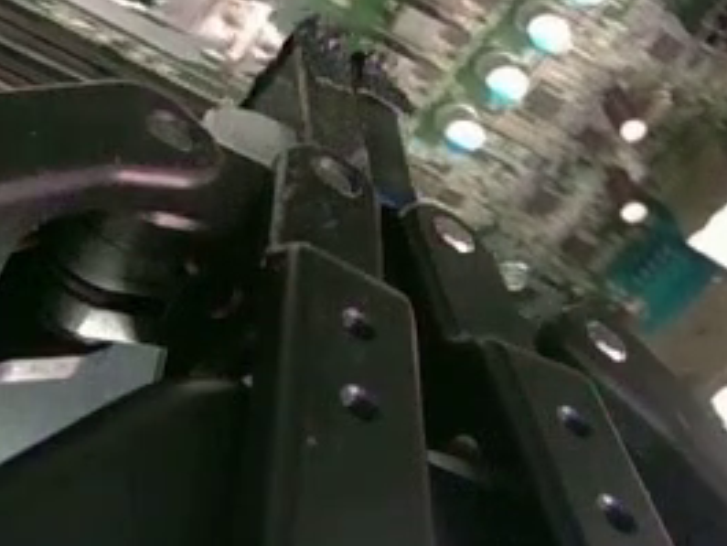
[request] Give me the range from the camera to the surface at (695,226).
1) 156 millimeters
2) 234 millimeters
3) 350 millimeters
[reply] 2) 234 millimeters
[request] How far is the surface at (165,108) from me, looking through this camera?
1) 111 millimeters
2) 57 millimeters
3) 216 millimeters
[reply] 1) 111 millimeters
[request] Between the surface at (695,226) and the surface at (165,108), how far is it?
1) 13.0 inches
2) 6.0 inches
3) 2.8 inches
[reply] 2) 6.0 inches
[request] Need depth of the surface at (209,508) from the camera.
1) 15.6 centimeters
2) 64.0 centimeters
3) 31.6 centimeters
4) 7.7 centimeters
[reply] 4) 7.7 centimeters
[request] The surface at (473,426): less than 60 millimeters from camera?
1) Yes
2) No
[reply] 2) No
